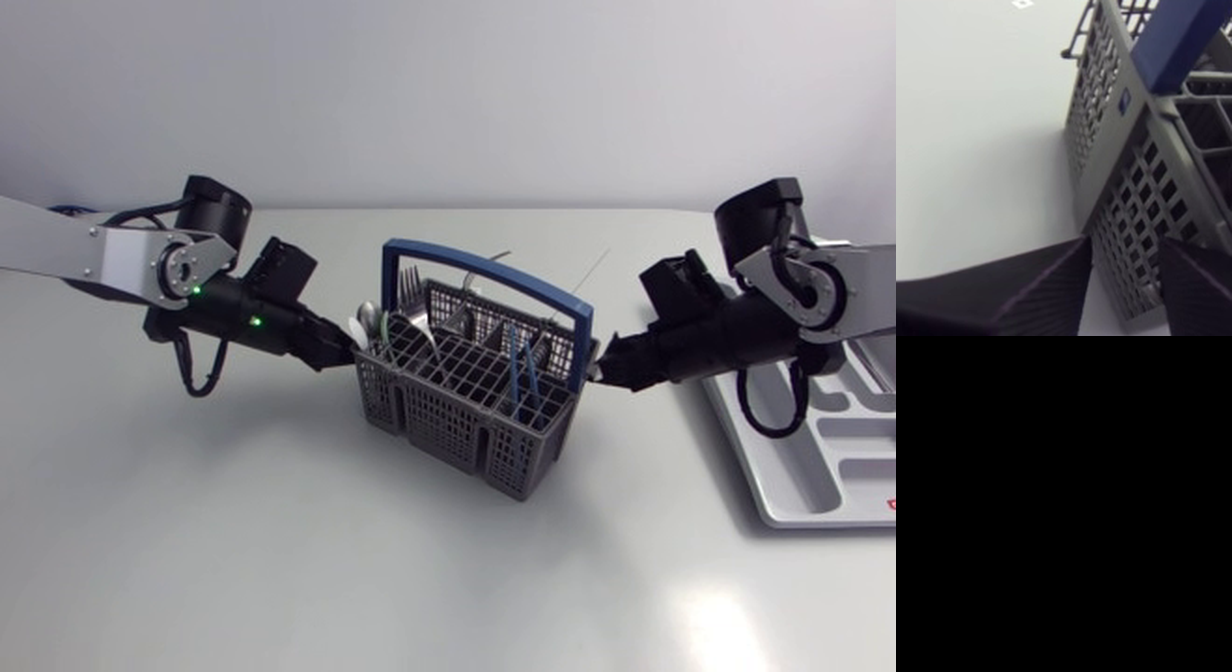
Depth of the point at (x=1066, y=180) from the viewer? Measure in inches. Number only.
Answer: 8.4
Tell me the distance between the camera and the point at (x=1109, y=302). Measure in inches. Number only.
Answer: 7.0
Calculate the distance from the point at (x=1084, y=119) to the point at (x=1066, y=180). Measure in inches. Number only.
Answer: 1.8
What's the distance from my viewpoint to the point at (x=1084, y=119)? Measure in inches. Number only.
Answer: 7.3
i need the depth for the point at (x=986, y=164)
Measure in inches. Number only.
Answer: 8.3
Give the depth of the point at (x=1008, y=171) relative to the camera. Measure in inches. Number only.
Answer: 8.3
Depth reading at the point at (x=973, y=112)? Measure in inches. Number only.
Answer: 9.1
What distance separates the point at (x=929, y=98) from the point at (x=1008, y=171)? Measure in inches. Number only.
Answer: 3.3
